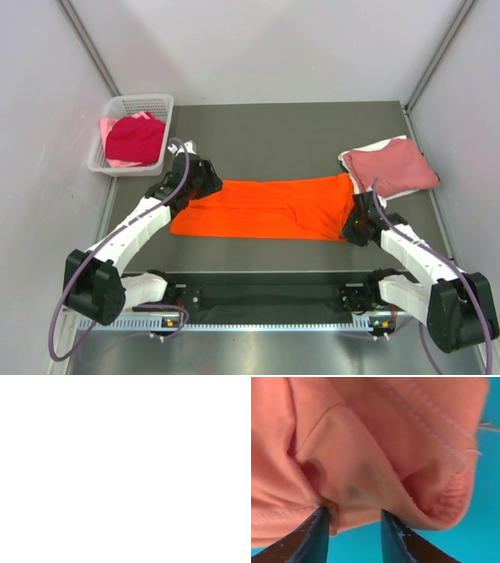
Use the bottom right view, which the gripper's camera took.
Query: How far is the surface at (466,401) from me, looking through this camera? No need to be exact.
Result: Approximately 114 millimetres.
Query: For this image, determine the depth of the orange cloth seen at (369,475). No need to be exact.
Result: Approximately 124 millimetres.
Query: What distance is the surface at (307,460) from the camera at? No need to be exact.
Result: Approximately 127 millimetres.
